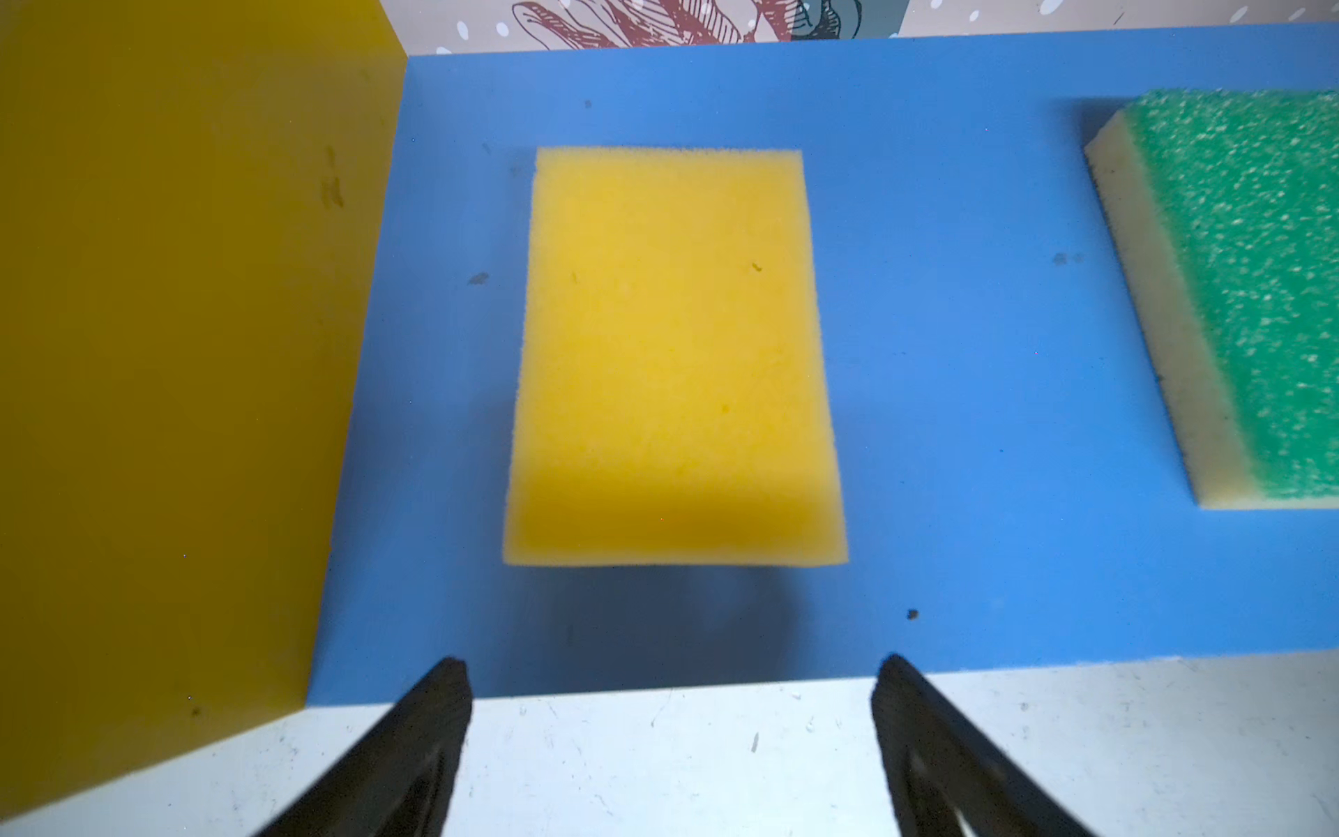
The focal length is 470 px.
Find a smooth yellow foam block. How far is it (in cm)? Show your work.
Pixel: (676, 455)
Edges: (675, 151), (675, 563)
Apparent size = 563 - 151 = 412 px
Real size ≈ 9.5 cm
Distance = focal length * real size / apparent size = 470 * 9.5 / 412 = 10.8 cm
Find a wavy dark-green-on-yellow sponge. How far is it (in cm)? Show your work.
Pixel: (1215, 169)
Edges: (1212, 92), (1212, 507)
Apparent size = 507 - 92 = 415 px
Real size ≈ 11.4 cm
Distance = focal length * real size / apparent size = 470 * 11.4 / 415 = 12.9 cm
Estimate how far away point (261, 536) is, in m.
0.10
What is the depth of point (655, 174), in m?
0.12
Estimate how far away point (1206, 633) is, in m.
0.12
